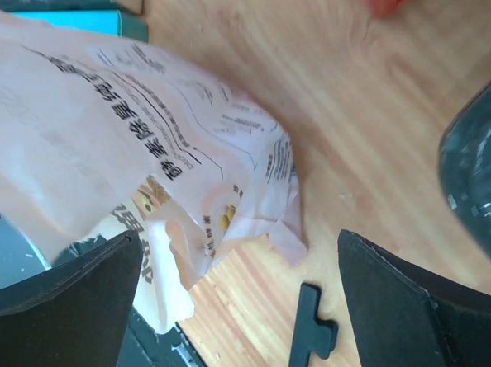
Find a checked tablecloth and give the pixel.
Not in frame.
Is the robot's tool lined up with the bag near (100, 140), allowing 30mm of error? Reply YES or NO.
NO.
